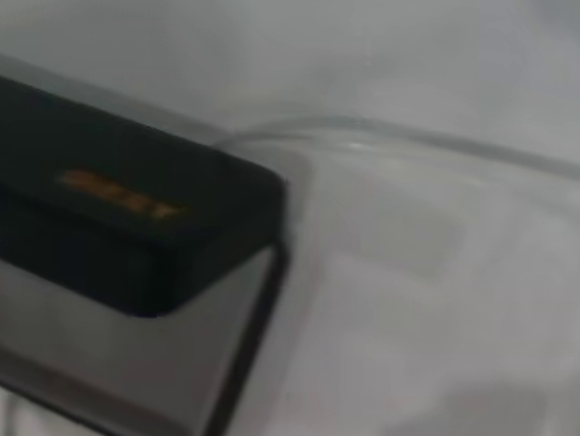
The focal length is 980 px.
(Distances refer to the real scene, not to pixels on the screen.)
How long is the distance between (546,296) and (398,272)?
0.04 metres

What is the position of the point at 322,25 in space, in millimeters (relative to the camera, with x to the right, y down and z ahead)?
(10, -57, 286)

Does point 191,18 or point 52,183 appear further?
point 191,18

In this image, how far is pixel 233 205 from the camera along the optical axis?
239 mm

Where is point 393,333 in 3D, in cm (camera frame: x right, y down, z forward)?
(2.8, 3.1, 26.5)

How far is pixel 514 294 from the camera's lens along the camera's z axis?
25.7 centimetres

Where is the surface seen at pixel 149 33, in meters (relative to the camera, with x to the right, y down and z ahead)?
(-0.044, -0.057, 0.301)

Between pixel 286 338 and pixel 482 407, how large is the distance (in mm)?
56

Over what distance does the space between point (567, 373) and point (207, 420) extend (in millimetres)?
96

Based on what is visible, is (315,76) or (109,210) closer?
(109,210)

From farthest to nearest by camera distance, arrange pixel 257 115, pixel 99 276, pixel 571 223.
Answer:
pixel 257 115 → pixel 571 223 → pixel 99 276

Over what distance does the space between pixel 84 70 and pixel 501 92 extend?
0.425 ft

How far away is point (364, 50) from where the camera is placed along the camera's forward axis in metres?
0.28

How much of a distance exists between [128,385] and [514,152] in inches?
4.92

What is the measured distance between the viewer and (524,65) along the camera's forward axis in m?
0.27

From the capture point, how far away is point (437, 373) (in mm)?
260

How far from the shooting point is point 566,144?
0.26m

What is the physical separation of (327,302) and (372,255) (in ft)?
0.06

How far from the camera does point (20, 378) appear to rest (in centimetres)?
28.7

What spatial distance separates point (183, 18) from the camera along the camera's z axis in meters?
0.30

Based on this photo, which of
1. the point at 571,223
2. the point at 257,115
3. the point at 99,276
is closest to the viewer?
the point at 99,276

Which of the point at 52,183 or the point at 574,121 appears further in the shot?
the point at 574,121

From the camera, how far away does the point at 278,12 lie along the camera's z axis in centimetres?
29.0
